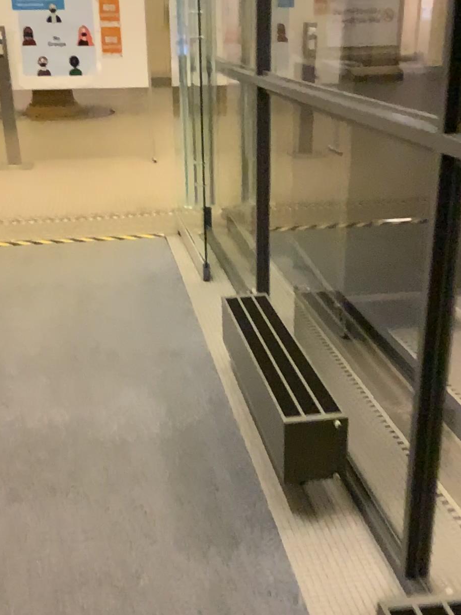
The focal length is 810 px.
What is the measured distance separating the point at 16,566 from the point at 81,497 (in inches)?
14.5

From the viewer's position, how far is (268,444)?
2764 mm

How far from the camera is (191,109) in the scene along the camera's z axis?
14.7 ft

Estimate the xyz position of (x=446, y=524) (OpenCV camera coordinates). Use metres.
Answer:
(0.65, 0.65, 2.39)

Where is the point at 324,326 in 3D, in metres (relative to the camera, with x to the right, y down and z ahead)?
(0.39, 0.08, 3.33)

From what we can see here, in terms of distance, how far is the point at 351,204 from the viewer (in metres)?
3.74

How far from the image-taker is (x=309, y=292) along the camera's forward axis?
3685 millimetres

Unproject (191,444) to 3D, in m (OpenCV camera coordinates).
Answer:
(-0.14, 0.48, 2.81)

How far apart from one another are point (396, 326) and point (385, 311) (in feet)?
0.67

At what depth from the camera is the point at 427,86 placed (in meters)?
4.22

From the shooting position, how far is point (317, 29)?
4.82m

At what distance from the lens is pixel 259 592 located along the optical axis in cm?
205

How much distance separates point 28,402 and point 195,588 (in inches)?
52.7

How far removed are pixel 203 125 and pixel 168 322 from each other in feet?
4.05

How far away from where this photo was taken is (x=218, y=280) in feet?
14.8

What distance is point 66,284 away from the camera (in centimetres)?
456
